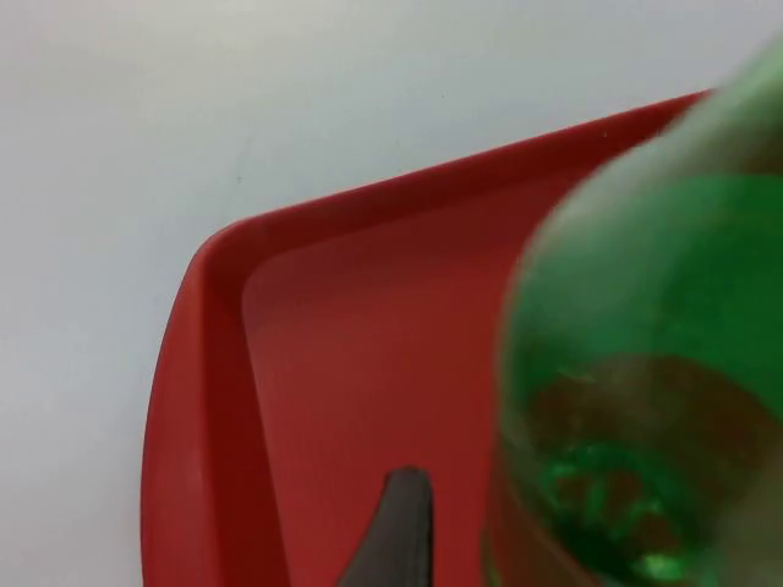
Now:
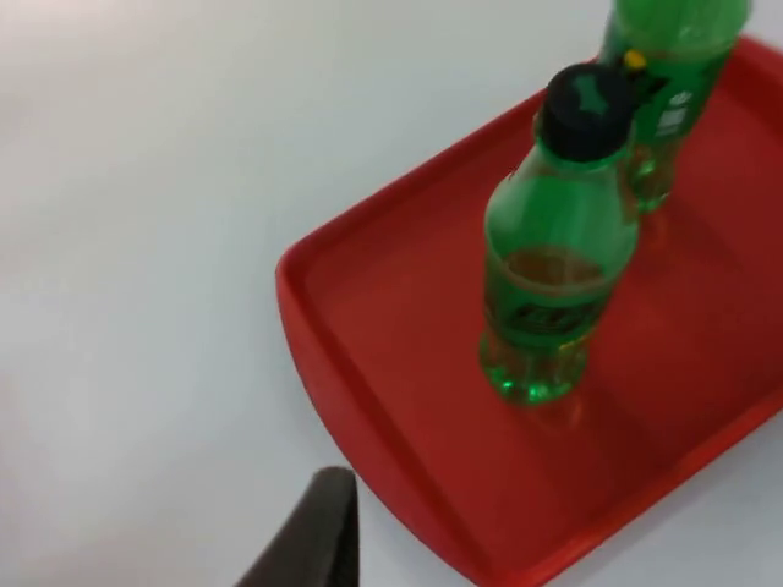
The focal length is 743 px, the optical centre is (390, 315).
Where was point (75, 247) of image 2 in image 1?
out of view
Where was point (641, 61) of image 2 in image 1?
out of view
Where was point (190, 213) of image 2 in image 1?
[119, 121]
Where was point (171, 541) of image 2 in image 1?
out of view
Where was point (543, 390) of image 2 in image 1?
out of view
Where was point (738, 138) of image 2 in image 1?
out of view
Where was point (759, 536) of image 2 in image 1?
out of view
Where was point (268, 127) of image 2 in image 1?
[287, 25]
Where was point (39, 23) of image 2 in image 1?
out of view
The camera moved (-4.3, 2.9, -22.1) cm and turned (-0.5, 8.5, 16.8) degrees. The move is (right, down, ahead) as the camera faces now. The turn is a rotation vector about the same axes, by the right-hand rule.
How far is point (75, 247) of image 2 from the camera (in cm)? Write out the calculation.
Same point in image 1: out of view, so can't triangulate
Depth by eye ≈ 52.0 cm
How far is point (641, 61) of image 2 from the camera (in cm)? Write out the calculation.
Same point in image 1: out of view, so can't triangulate
Depth by eye ≈ 35.3 cm
